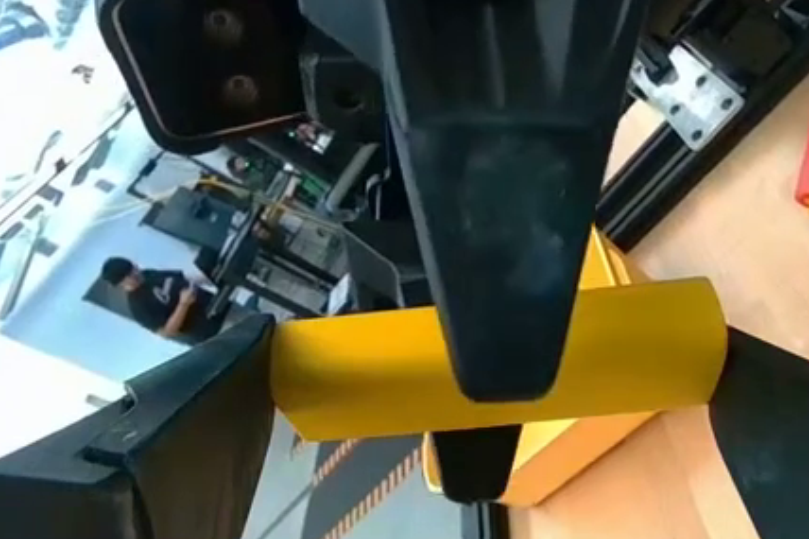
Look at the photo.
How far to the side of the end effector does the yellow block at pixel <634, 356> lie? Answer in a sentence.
Laterally, the yellow block at pixel <634, 356> lies away from the gripper tips by 2.1 centimetres right.
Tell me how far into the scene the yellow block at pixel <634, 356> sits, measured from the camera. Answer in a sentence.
Measured from the camera, the yellow block at pixel <634, 356> is 10.2 centimetres away.
